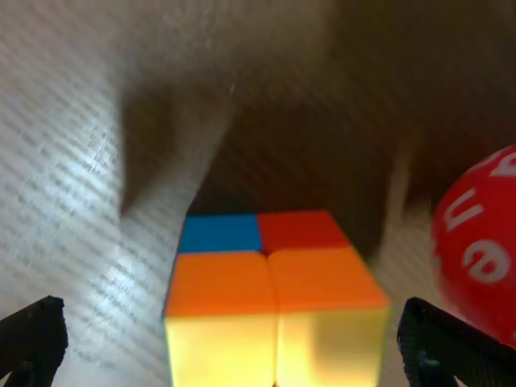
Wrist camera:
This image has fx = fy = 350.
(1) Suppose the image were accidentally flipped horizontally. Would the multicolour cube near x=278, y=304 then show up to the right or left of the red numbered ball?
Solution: right
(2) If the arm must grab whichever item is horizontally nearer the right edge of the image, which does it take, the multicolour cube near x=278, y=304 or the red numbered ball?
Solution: the red numbered ball
